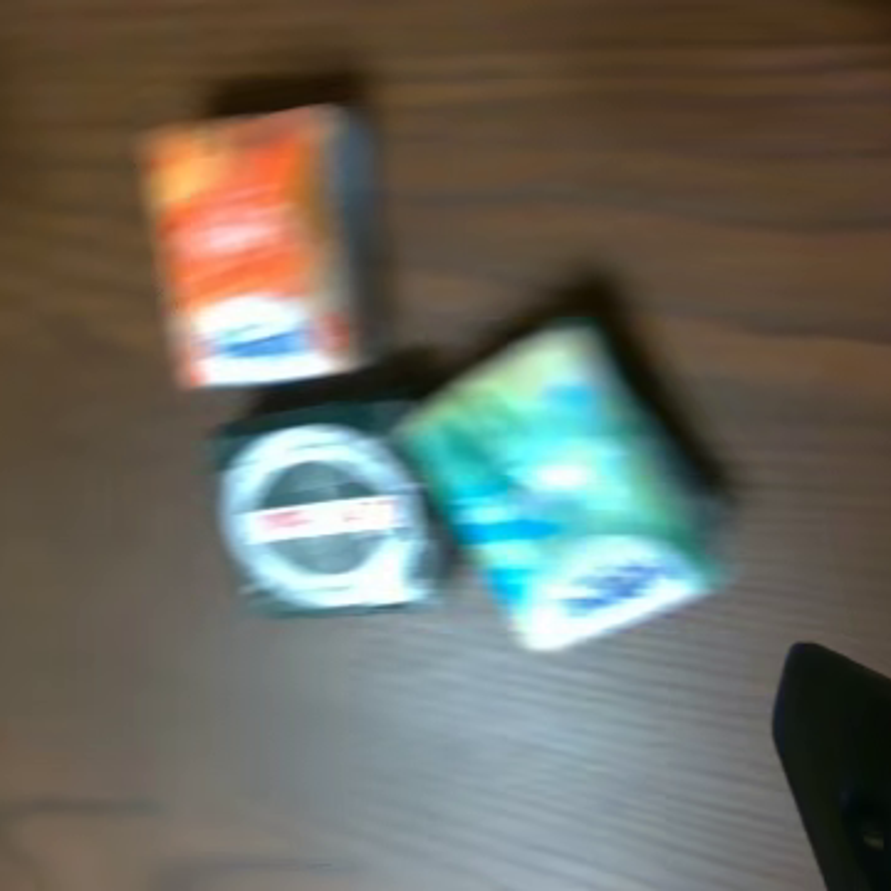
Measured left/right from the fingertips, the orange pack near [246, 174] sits 2.6 cm to the left.
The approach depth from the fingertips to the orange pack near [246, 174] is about 15.1 cm.
